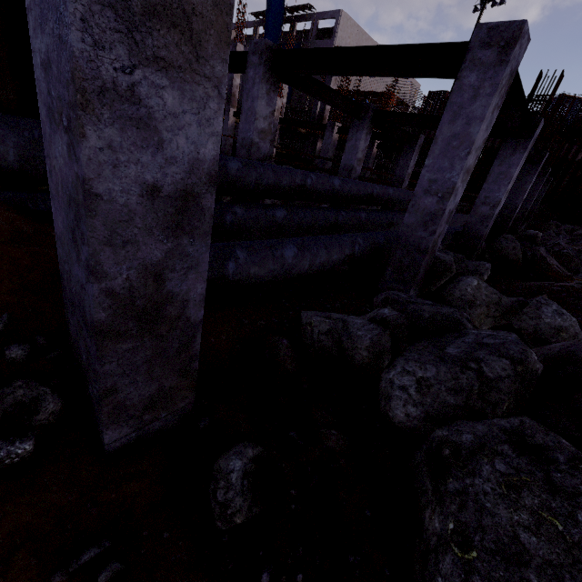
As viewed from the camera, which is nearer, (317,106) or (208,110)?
(208,110)

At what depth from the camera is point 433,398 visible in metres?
2.28

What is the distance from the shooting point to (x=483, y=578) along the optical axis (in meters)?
1.37

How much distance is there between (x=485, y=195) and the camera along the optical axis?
8.45 m

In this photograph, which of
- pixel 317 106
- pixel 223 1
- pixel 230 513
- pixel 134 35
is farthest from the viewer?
pixel 317 106

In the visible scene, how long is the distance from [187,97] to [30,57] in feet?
12.5

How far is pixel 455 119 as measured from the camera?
175 inches

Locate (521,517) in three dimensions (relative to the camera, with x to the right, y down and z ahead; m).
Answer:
(1.17, 1.15, 1.48)

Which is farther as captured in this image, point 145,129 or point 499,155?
point 499,155

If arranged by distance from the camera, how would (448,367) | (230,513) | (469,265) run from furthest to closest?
(469,265) → (448,367) → (230,513)

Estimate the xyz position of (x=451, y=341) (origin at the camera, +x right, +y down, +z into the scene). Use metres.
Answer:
(1.47, 0.46, 2.67)

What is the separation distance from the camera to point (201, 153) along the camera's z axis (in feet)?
4.68

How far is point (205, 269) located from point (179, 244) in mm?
244

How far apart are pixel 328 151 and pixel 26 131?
1630 cm

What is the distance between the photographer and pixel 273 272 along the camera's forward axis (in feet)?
14.3

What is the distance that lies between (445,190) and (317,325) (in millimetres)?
3257

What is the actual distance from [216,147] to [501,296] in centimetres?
579

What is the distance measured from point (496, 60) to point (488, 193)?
5228 mm

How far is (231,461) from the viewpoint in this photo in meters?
1.69

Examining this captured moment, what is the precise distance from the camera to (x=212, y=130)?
1.42m

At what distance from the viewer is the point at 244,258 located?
12.9 feet

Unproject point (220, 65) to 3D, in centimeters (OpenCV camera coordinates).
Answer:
(-32, -102, 132)

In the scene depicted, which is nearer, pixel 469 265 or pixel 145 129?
pixel 145 129
